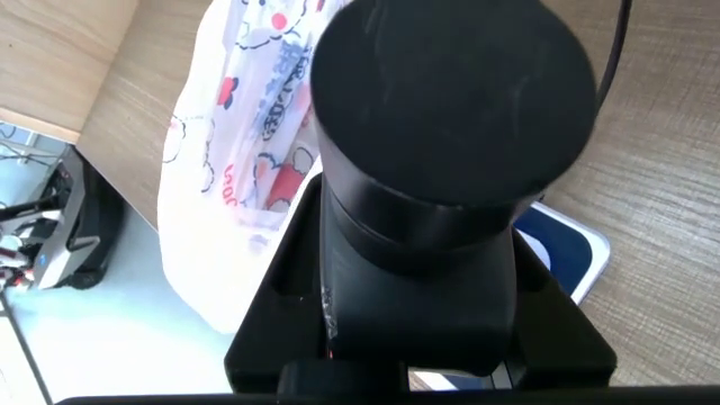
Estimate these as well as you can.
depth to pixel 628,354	18.8 centimeters.
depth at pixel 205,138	32.9 centimeters.
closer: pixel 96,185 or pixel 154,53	Pixel 154,53.
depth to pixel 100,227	167.9 centimeters.
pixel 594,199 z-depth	21.3 centimeters.
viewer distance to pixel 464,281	6.9 centimeters.
